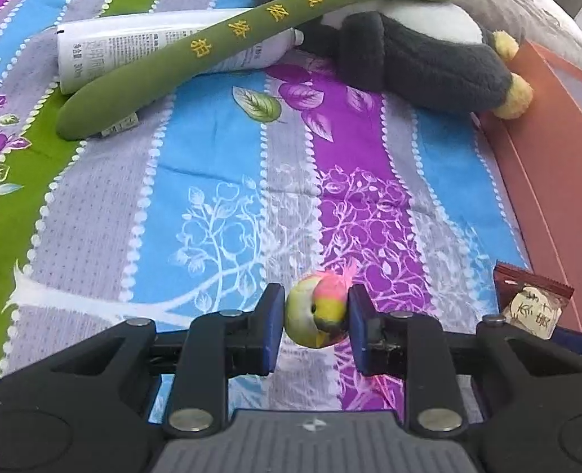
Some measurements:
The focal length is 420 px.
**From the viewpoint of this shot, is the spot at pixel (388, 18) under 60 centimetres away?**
Yes.

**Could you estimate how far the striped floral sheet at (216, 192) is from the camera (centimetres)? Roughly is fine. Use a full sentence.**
From where the picture was taken, the striped floral sheet at (216, 192) is about 28 centimetres away.

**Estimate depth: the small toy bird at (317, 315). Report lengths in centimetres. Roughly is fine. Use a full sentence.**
The small toy bird at (317, 315) appears at a camera distance of 14 centimetres.

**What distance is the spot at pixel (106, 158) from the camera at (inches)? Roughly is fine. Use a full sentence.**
The spot at pixel (106, 158) appears at a camera distance of 10 inches.

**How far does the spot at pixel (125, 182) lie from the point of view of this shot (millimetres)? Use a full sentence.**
Looking through the camera, the spot at pixel (125, 182) is about 258 millimetres away.

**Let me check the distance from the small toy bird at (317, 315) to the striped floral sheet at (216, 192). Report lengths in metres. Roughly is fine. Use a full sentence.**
The small toy bird at (317, 315) and the striped floral sheet at (216, 192) are 0.17 metres apart.

